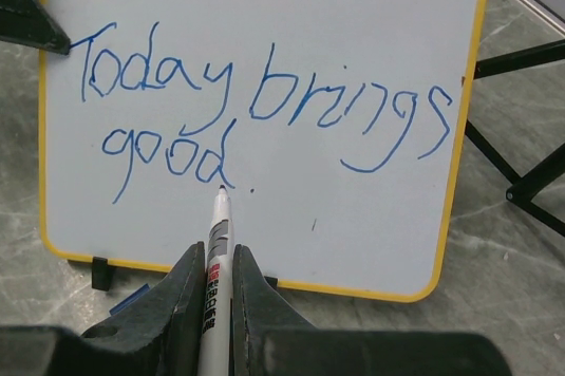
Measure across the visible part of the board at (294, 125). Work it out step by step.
Real size: about 34.6 cm
Endpoints: (40, 124), (462, 127)
Size in the image = sqrt((462 - 40)^2 + (127 - 124)^2) = 422 px
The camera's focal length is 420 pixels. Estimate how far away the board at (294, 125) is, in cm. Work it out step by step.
Depth = focal length * real size / size in the image = 420 * 34.6 / 422 = 34.4 cm
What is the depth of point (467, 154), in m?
0.439
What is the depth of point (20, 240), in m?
0.415
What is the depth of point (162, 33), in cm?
33.3
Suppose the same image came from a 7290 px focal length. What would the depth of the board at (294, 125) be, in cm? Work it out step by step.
Depth = focal length * real size / size in the image = 7290 * 34.6 / 422 = 597.7 cm
